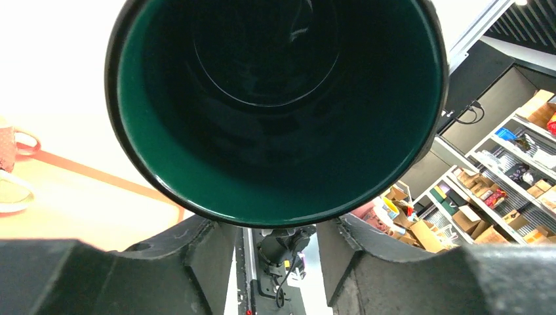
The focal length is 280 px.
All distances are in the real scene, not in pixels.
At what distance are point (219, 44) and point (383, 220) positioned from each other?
0.899 metres

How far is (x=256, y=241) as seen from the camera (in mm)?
625

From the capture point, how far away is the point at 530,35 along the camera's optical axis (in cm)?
341.4

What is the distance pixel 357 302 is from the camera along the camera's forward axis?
0.069 m

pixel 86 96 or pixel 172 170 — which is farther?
pixel 86 96

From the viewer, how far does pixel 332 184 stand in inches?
4.08

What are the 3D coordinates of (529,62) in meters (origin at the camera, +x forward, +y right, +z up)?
(3.424, 3.070, 1.209)

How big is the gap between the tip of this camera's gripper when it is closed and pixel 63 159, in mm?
477

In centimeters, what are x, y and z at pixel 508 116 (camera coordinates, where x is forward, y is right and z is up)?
(350.9, 288.6, 55.5)

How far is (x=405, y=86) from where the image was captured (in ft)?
0.290

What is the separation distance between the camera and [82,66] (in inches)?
24.84

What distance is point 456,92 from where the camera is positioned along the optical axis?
0.875m

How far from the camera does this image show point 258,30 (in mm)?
122

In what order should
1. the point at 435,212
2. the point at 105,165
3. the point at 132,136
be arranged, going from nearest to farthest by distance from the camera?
1. the point at 132,136
2. the point at 105,165
3. the point at 435,212

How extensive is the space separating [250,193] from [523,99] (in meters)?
4.602

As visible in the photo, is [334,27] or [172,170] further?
[334,27]

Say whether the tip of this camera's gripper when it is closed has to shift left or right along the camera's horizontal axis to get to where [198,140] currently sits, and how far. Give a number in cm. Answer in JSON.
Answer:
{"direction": "left", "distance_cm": 2.9}

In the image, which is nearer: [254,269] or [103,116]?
[254,269]

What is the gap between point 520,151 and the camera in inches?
129.78

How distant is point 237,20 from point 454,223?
394.7 centimetres

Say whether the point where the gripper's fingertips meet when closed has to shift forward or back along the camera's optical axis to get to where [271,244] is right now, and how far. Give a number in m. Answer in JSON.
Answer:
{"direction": "forward", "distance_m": 0.420}

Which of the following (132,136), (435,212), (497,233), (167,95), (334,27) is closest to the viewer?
(132,136)

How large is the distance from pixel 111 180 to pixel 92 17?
36.0 centimetres

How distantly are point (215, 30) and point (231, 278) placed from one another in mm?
493

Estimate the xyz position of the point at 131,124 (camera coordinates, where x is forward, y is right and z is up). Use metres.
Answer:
(0.076, -0.040, 0.010)

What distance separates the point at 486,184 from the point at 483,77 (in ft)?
10.743

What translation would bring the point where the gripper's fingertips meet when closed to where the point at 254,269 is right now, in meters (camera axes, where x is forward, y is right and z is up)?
(0.405, -0.048, -0.196)
